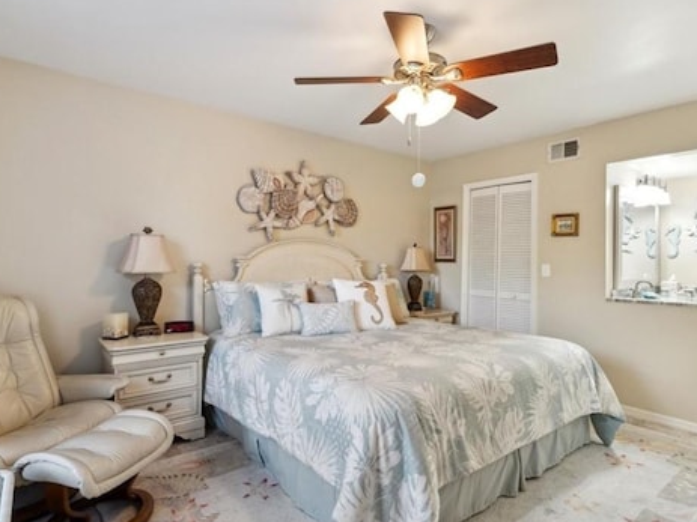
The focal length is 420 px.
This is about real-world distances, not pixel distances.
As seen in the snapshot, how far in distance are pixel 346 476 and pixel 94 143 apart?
113 inches

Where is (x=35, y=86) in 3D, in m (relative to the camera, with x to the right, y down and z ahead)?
(-2.10, -1.17, 2.88)

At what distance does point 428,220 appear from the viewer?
5.23 m

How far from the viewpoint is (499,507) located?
219 centimetres

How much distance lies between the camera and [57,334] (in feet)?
9.68

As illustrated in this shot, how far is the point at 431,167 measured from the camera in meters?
5.24

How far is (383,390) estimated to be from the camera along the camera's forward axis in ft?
6.26

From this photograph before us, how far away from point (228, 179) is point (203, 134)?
412 mm

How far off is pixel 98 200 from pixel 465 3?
275cm

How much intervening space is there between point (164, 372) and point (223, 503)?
1053 millimetres

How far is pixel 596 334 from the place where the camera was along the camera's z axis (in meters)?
3.66

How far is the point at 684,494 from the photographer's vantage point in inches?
89.4

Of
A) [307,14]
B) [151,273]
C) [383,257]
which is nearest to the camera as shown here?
[307,14]

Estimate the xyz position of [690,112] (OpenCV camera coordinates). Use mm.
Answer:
(2643, -1149, 3132)

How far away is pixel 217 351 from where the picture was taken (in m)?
3.11

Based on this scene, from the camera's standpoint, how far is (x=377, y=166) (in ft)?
15.5

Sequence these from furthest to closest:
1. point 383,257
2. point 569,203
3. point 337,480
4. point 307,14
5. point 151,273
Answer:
point 383,257
point 569,203
point 151,273
point 307,14
point 337,480

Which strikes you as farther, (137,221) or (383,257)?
(383,257)

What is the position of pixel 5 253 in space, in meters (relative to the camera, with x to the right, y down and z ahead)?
(-2.22, -0.05, 2.78)

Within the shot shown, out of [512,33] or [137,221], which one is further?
[137,221]

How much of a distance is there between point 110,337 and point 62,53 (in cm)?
187

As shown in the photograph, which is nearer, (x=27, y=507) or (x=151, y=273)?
(x=27, y=507)

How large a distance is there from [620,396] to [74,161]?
472cm
